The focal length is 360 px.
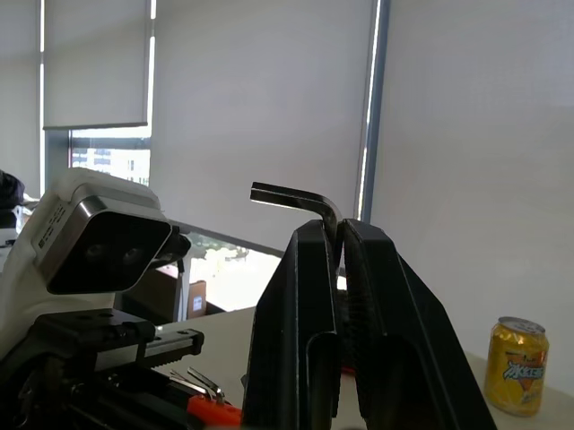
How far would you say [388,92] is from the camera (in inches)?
32.59

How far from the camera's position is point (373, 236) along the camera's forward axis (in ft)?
0.262

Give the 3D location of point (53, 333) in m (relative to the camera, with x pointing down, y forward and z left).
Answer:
(0.042, 0.123, 0.081)

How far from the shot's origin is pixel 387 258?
0.239 feet

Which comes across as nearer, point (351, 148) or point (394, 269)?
point (394, 269)

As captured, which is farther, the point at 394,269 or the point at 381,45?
the point at 381,45

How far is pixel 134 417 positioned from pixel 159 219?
0.069 m

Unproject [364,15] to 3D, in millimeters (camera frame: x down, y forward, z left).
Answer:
(-477, 846, -196)

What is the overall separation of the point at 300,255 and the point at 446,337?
30 millimetres

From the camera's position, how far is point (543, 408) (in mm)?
452

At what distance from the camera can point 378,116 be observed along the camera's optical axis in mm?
844

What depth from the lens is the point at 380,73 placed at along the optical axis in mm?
833

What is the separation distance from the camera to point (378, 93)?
840 mm

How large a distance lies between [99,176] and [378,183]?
2.571 ft

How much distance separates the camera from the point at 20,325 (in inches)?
5.08

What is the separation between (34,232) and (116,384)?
0.207 ft

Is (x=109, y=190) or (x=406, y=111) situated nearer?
(x=109, y=190)
